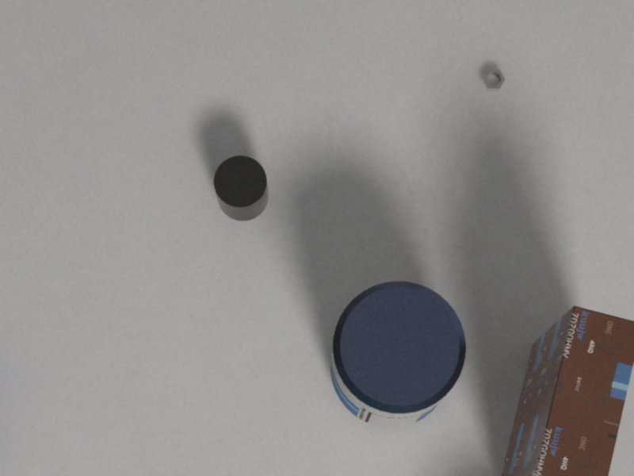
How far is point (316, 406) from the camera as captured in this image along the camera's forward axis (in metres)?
0.995

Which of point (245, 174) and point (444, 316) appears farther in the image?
point (245, 174)

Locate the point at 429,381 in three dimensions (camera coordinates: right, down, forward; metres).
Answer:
(0.062, 0.079, 0.888)

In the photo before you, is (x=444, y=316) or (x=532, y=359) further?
(x=532, y=359)

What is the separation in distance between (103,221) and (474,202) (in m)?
0.234

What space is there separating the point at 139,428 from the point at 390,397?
0.185 metres

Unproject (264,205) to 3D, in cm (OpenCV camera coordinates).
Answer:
(-3.3, -2.1, 100.6)

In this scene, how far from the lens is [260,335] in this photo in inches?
39.48

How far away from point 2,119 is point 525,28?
1.117 ft

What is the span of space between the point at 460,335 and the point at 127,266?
23.2 cm

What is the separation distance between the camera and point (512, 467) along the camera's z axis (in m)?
0.937

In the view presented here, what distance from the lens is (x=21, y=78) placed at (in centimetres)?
103.3

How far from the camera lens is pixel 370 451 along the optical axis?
990 millimetres

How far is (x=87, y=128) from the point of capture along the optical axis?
3.371 feet

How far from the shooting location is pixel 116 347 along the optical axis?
3.284 feet

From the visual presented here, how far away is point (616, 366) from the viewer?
2.748ft

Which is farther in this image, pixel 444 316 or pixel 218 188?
pixel 218 188
